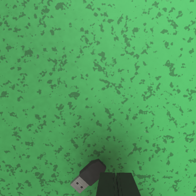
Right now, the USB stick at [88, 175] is 42 mm from the gripper tips.
